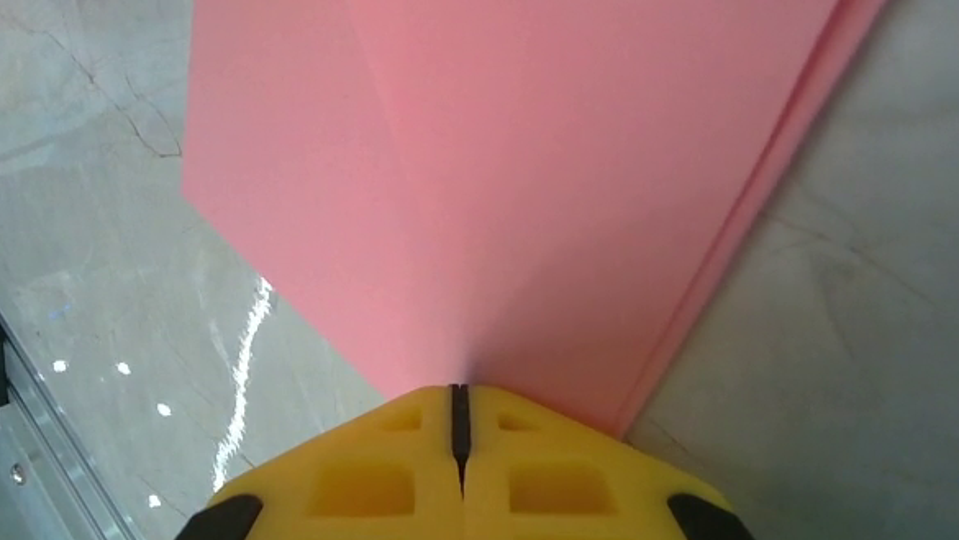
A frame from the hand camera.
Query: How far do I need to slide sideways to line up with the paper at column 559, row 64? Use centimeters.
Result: right: 1.0 cm
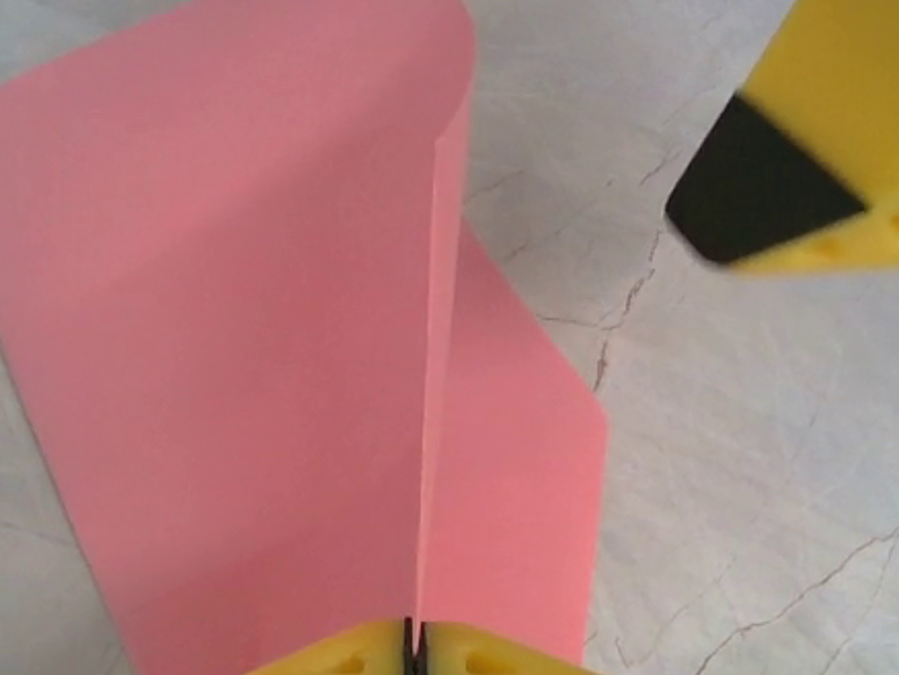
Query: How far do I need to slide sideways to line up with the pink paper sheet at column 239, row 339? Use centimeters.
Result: left: 3.2 cm
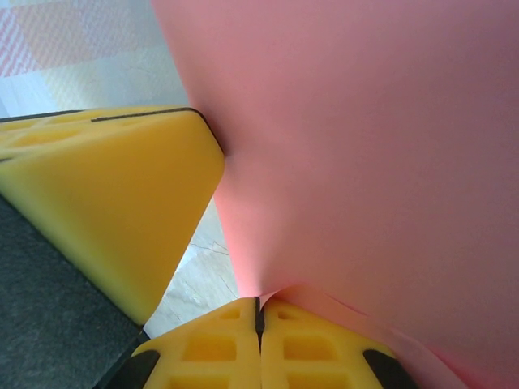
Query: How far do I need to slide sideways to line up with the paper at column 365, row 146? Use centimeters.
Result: right: 1.5 cm
